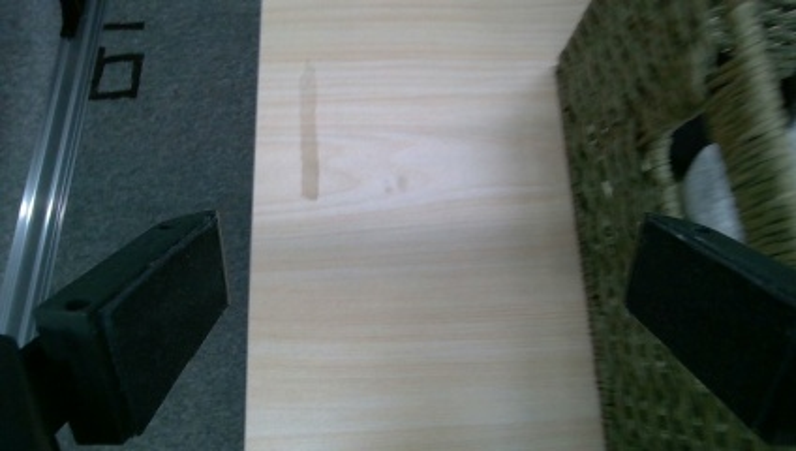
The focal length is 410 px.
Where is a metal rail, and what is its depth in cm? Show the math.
Position in the image: (47, 177)
Edge pixels: (30, 165), (72, 174)
Span in pixels = √((72 − 30)² + (174 − 165)²) = 43 px
Actual span ≈ 9.4 cm
Distance = focal length × actual span ÷ span in pixels = 410 × 9.4 ÷ 43 = 89.6 cm
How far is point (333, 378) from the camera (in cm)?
20.8
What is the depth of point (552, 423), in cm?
20.4
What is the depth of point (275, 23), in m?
0.261
